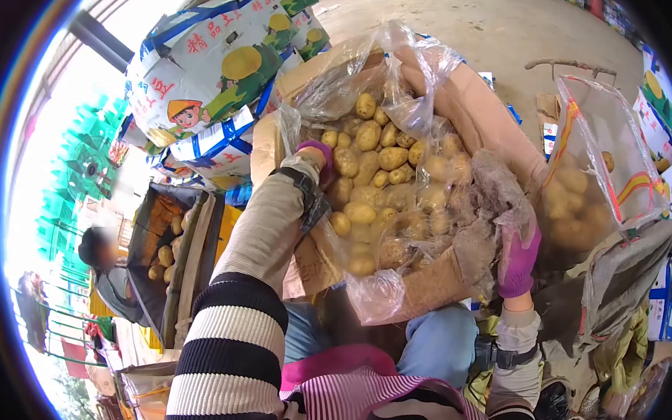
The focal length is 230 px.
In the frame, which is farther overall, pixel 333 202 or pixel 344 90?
pixel 333 202

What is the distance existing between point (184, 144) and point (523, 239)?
2.775ft

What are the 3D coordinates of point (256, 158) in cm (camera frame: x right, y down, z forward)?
(-17.1, -11.2, 46.5)

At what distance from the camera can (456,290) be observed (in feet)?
1.00

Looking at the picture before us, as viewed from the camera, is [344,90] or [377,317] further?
[344,90]

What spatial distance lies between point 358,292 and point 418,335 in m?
0.15

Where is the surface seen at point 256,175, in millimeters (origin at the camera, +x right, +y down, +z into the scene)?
(-166, -74, 451)

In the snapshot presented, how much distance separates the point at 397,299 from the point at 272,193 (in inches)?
9.30

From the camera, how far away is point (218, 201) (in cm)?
48.3

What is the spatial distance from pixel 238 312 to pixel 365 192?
1.458 feet

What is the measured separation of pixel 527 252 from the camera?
20.8cm

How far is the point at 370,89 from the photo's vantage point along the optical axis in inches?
21.69

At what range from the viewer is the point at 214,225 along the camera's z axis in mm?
472

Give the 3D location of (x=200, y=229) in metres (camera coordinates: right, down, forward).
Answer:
(-0.306, 0.038, 0.448)

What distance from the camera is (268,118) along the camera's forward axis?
50.4 cm

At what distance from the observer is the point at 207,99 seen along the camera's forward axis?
0.42 m

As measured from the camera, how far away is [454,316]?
305mm

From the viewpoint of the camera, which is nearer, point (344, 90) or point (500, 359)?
point (500, 359)

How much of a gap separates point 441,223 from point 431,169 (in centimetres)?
12.9

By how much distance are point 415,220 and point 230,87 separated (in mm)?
514

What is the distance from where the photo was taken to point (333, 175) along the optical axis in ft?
1.94
